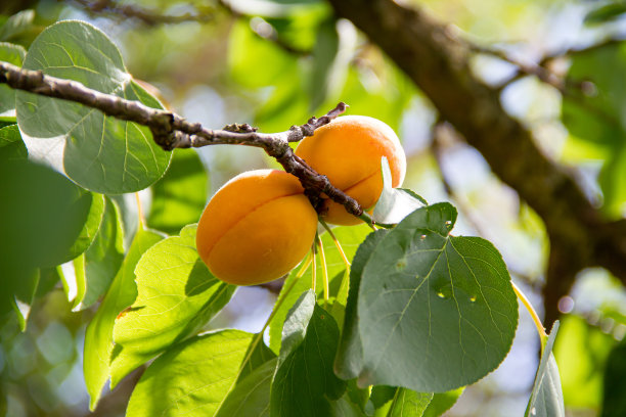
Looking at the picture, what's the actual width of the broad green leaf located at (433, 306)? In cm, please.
6.8
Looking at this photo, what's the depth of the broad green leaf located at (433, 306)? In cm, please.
31.8
